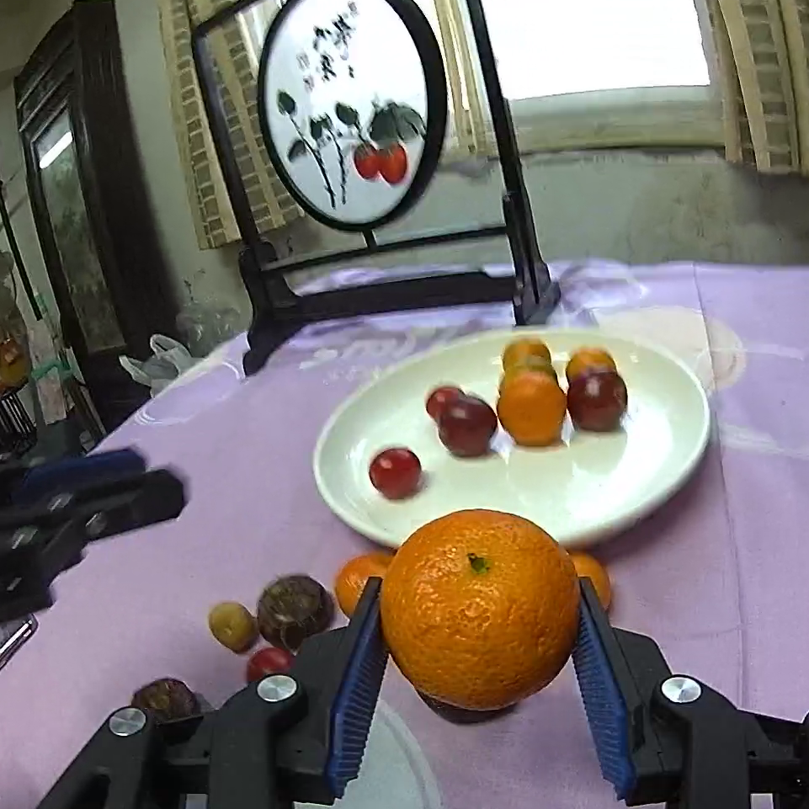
(1) Reading this photo right to left, which comes first, the dark fruit at 396,469 or the small orange at 531,408?
Solution: the small orange
(2) Which is horizontally closer to the right edge of the image, the small orange at 531,408 or the dark fruit at 396,469?
Solution: the small orange
(3) From which side should air be blown at the white plate at 597,484 to move it away from the photo's middle, right or left?
Solution: left
